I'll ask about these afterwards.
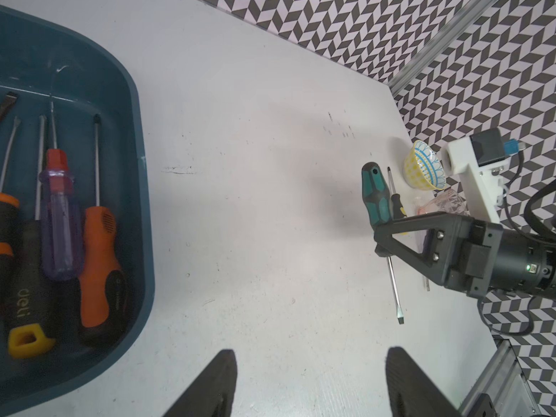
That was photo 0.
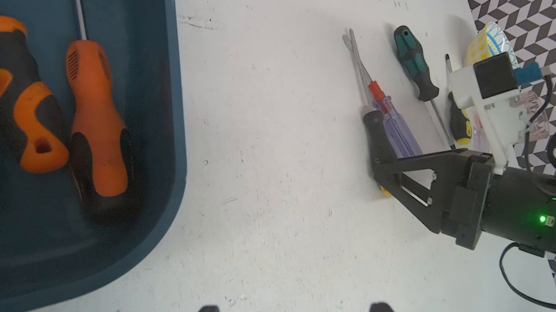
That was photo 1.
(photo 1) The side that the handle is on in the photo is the right.
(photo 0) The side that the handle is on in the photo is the left.
